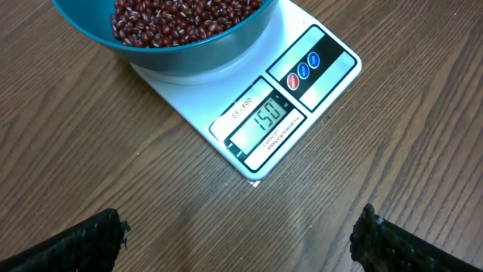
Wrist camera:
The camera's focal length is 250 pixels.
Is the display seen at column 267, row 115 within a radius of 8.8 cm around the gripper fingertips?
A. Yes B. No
B
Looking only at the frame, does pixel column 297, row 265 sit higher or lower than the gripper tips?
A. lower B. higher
A
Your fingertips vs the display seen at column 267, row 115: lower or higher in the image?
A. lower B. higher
A
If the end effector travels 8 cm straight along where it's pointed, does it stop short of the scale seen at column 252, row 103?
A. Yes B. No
A
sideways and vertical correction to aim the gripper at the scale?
Right 0.9 cm, up 0.4 cm.
